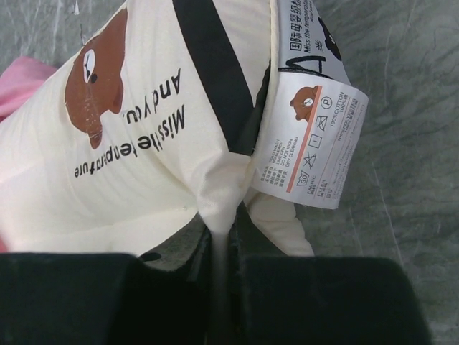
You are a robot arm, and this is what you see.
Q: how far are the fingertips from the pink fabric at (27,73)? 32.6 cm
